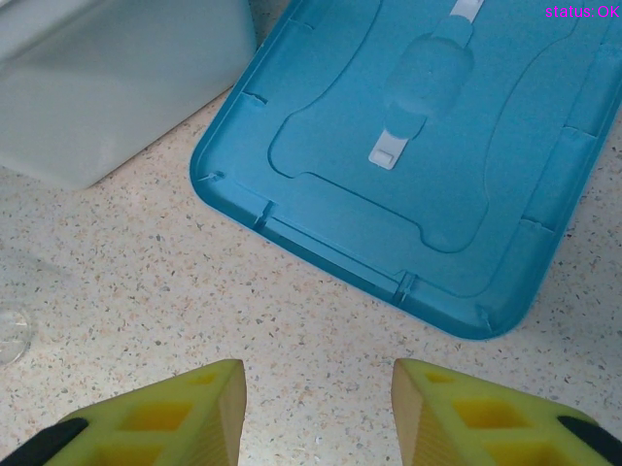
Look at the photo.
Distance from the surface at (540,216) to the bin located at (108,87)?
Approx. 273 mm
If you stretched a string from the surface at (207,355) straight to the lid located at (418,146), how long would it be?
Approx. 204 mm
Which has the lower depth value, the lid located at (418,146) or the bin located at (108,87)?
The bin
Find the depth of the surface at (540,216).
Approx. 247 mm
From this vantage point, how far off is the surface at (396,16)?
Approx. 299 mm
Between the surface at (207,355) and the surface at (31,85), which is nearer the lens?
The surface at (31,85)
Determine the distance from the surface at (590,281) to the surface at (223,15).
Approx. 279 mm
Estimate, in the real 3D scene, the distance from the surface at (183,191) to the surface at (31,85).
Approx. 117 mm
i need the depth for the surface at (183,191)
Approx. 284 mm
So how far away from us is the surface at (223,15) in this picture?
Approx. 221 mm
